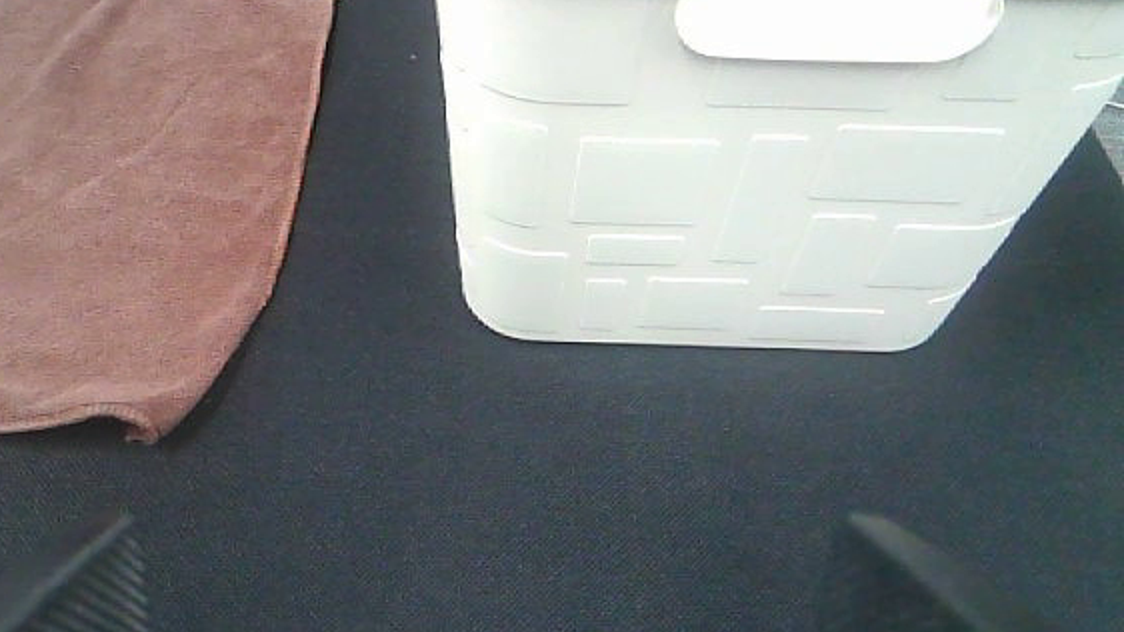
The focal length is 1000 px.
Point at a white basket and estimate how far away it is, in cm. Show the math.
Position in the image: (745, 183)
Edges: (447, 116), (1095, 116)
Size in the image = 1095 − 447 = 648 px
Actual size ≈ 20.4 cm
Distance from the camera = focal length × actual size / size in the image = 1000 × 20.4 / 648 = 31.5 cm
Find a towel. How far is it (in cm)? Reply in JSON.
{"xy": [55, 191], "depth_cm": 46.6}
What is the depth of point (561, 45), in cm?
29.6
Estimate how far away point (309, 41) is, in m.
0.54
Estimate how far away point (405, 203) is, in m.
0.47
